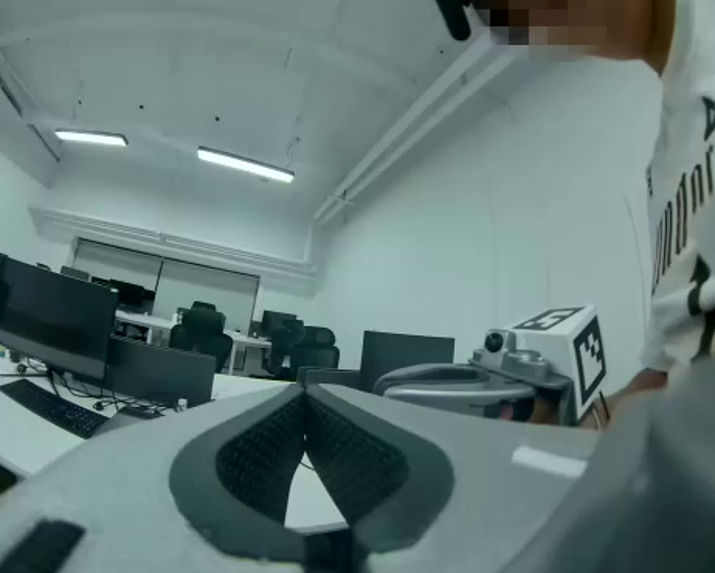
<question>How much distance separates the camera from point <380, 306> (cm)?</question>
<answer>250 cm</answer>
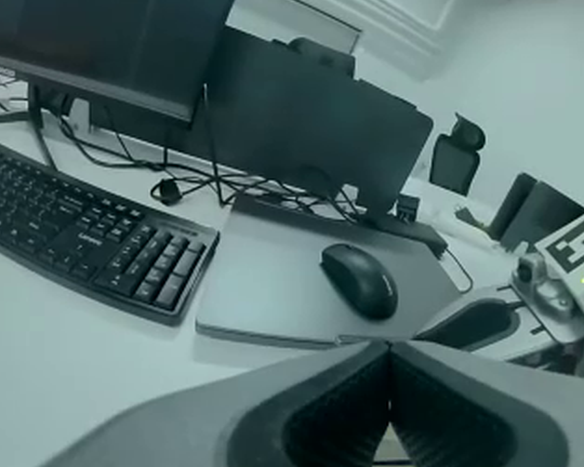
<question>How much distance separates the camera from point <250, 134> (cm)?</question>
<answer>51 cm</answer>
